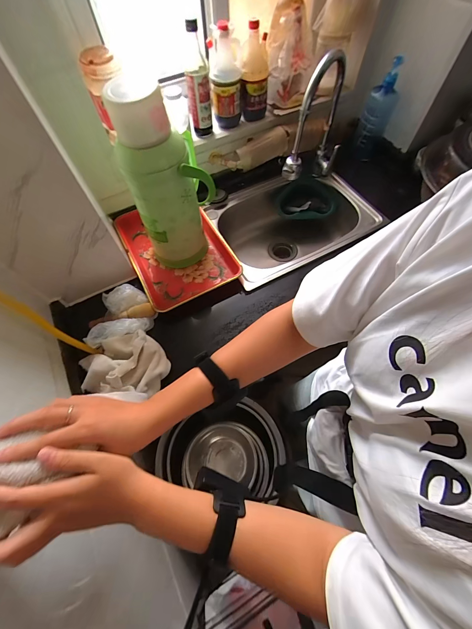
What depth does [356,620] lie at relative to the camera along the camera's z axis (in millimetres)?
209

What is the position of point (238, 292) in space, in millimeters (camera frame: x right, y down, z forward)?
(7, -59, 729)

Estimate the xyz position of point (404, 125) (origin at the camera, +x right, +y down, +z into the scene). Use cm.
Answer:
(55.4, -62.0, 87.4)

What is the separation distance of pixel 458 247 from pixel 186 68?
3.162ft

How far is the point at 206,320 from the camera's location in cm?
69.5

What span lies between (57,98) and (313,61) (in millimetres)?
721

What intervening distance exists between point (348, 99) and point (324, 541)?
1.218m

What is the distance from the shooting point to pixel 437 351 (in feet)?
0.634

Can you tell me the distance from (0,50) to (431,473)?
2.597ft

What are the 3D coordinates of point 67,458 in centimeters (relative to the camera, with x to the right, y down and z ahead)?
(-16.1, 13.8, 25.6)

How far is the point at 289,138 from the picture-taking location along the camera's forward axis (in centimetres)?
84.8

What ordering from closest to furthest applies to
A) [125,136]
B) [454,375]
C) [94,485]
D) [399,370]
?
[454,375] < [399,370] < [94,485] < [125,136]

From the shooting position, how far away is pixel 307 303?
0.327 meters

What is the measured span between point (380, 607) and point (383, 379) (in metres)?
0.172

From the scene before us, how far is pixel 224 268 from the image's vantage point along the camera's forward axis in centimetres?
77.4

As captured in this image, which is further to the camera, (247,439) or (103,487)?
(247,439)

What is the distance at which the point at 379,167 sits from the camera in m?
0.949

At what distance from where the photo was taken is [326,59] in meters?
0.604

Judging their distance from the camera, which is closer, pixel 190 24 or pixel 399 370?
pixel 399 370

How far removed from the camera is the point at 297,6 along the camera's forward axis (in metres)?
0.727

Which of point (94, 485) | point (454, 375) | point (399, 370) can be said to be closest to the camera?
point (454, 375)

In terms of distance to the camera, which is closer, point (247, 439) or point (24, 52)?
point (24, 52)

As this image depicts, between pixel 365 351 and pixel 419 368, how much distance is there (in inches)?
2.50
